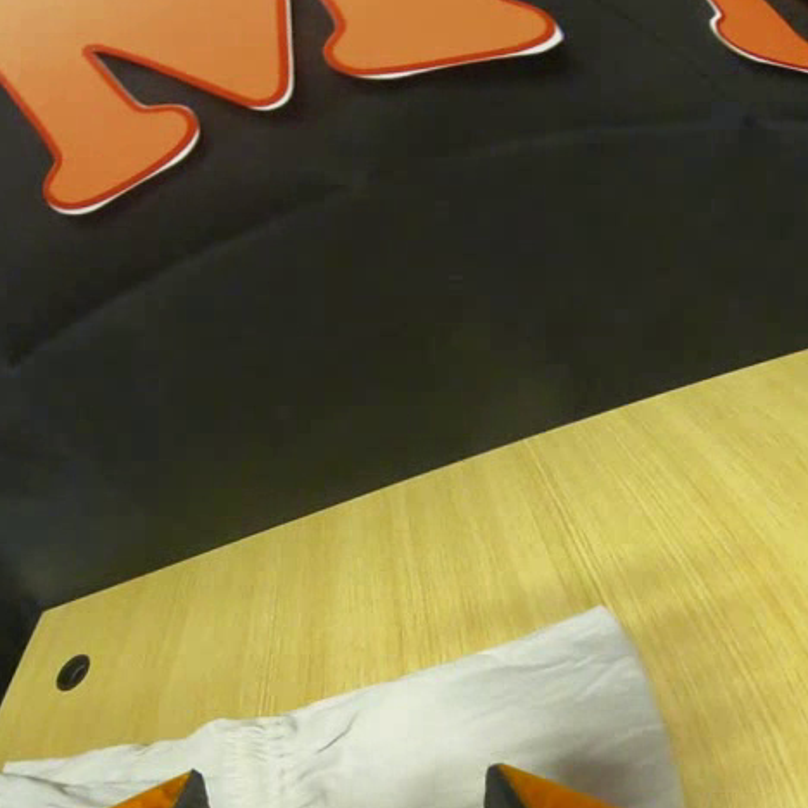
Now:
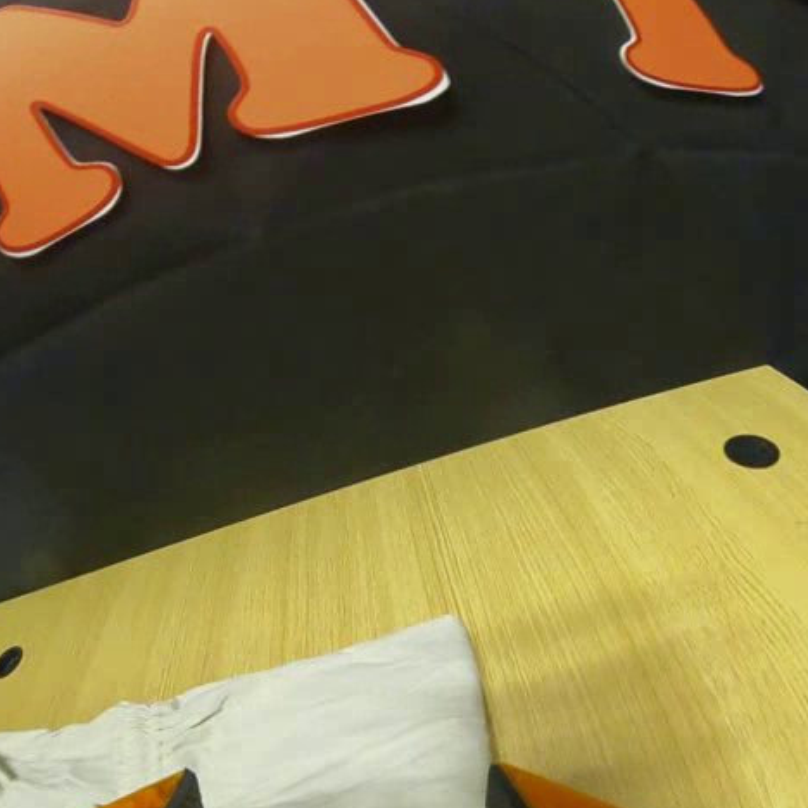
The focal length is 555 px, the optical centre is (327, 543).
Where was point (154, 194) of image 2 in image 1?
[238, 138]
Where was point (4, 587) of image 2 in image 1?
[65, 589]
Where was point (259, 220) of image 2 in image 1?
[359, 167]
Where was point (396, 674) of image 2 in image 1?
[556, 677]
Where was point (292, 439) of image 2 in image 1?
[394, 415]
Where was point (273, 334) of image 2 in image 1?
[376, 295]
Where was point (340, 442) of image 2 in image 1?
[447, 418]
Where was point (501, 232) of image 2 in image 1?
[617, 188]
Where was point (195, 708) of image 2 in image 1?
[320, 729]
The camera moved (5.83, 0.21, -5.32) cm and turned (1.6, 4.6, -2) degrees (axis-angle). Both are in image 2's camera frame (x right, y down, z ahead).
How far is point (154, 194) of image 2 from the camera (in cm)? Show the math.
Match in image 1: (238, 138)
Lens distortion: too large to triangulate
Depth ≈ 32.2 cm
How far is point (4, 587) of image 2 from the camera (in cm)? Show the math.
Match in image 1: (65, 589)
Lens distortion: too large to triangulate
Depth ≈ 69.8 cm
